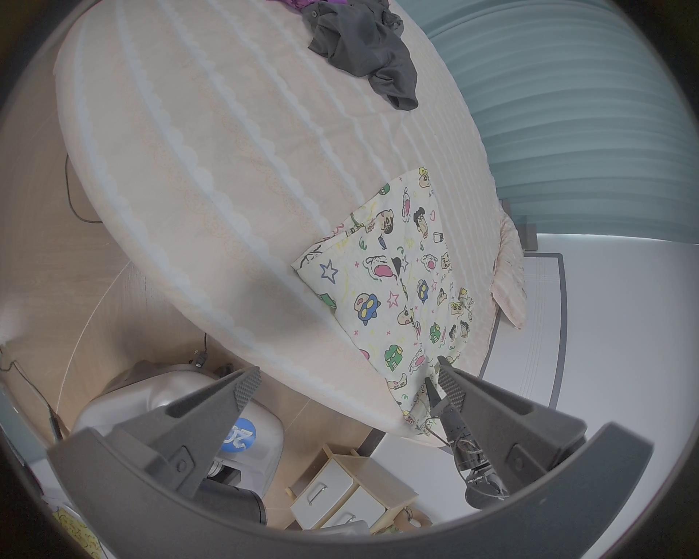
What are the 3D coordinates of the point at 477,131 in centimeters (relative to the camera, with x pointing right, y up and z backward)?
(73.6, 84.4, -76.9)

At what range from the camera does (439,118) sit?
0.443 meters

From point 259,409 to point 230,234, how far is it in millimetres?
424

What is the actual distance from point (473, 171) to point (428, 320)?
0.690 meters

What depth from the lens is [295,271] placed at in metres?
0.203

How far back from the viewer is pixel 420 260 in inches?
14.47

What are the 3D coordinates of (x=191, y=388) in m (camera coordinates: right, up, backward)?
(-0.305, -0.212, -0.268)

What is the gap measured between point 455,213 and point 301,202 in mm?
472

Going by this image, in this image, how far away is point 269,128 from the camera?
0.170 m

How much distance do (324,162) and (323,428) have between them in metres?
1.021

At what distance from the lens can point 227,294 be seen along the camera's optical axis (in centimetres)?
16.3

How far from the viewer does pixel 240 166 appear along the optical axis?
15.8cm

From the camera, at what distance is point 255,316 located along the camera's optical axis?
0.591ft

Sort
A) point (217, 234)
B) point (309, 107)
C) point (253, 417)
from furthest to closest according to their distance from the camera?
point (253, 417)
point (309, 107)
point (217, 234)

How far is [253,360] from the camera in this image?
0.627 feet

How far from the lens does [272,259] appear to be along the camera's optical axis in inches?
7.37

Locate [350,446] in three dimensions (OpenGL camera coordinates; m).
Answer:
(0.008, -0.967, -0.873)

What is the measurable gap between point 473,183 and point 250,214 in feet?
2.665

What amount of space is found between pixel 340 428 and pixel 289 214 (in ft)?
3.426

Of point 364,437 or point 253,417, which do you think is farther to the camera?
point 364,437

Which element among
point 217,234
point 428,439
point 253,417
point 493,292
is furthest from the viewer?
point 493,292

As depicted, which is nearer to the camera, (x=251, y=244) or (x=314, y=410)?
(x=251, y=244)

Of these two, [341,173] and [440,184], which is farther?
[440,184]
